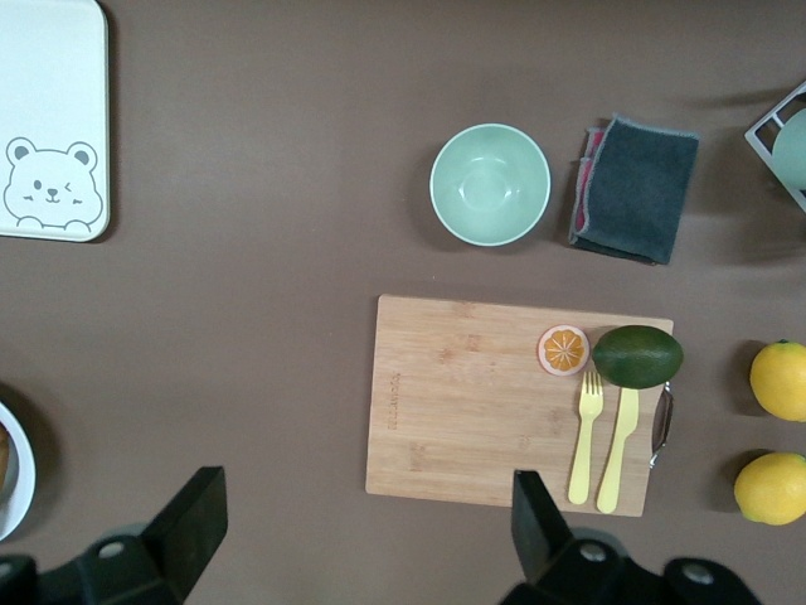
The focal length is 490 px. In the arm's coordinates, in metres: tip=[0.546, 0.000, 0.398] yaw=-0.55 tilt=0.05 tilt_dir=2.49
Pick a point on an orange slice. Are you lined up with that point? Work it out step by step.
Orange slice: at (563, 347)
Spot straight below the gripper: (410, 319)
Error right in the image: about 0.170 m
Error up in the image: about -0.033 m
Image right, in the arm's axes = (cos(yaw), sin(yaw)) = (cos(-0.55), sin(-0.55)) = (0.853, -0.523)
Image up, in the arm's axes = (-sin(yaw), cos(yaw)) = (0.523, 0.853)
Move = error right * image right + error up * image up = 0.170 * (0.853, -0.523) + (-0.033) * (0.523, 0.853) = (0.128, -0.117) m
Target = tip + move = (0.546, 0.000) + (0.128, -0.117) = (0.674, -0.117) m
Length of the move = sqrt(0.128^2 + (-0.117)^2) = 0.173 m
Lined up (within 0.02 m)? 0.173 >= 0.02, so no
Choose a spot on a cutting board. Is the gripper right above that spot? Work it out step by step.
Cutting board: at (469, 410)
Spot straight below the gripper: (410, 319)
Error right in the image: about 0.066 m
Error up in the image: about -0.107 m
Image right, in the arm's axes = (cos(yaw), sin(yaw)) = (cos(-0.55), sin(-0.55)) = (0.853, -0.523)
Image up, in the arm's axes = (-sin(yaw), cos(yaw)) = (0.523, 0.853)
Move = error right * image right + error up * image up = 0.066 * (0.853, -0.523) + (-0.107) * (0.523, 0.853) = (0.000, -0.126) m
Target = tip + move = (0.546, 0.000) + (0.000, -0.126) = (0.546, -0.126) m
Length of the move = sqrt(0.000^2 + (-0.126)^2) = 0.126 m
Lined up (within 0.02 m)? 0.126 >= 0.02, so no
